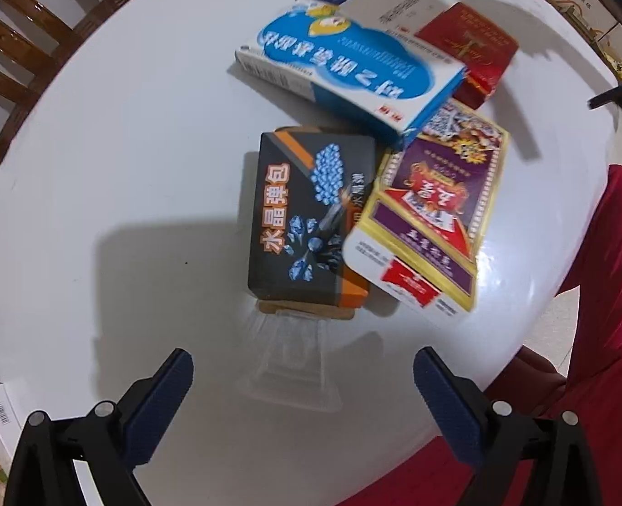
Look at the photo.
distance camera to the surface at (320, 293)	11.4 cm
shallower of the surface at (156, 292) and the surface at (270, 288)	the surface at (270, 288)
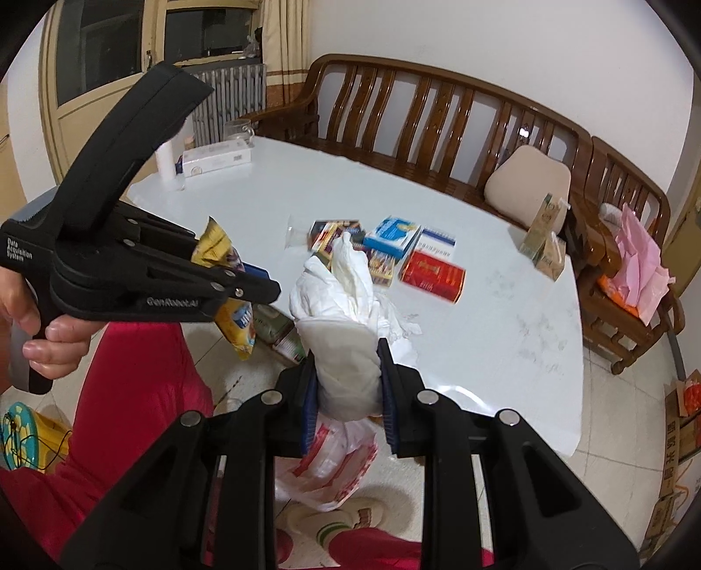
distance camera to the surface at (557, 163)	90.7 cm
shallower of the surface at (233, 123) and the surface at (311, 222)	the surface at (311, 222)
